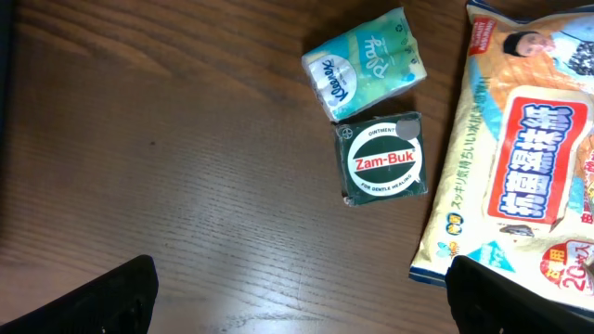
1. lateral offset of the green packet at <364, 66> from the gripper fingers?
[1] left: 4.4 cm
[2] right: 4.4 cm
2
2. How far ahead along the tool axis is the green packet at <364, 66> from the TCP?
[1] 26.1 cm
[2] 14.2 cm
2
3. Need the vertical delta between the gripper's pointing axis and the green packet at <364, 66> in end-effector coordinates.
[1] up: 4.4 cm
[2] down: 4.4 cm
1
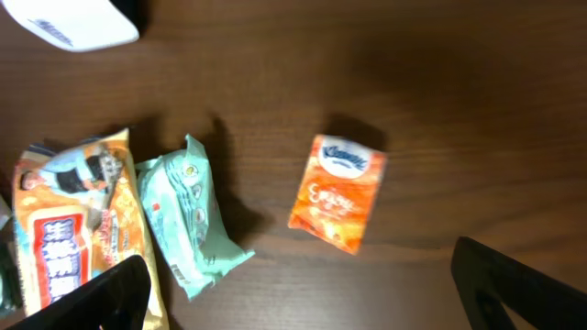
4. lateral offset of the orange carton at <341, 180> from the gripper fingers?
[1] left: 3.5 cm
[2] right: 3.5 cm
2
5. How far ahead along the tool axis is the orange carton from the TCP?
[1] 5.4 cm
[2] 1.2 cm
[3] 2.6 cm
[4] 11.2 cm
4
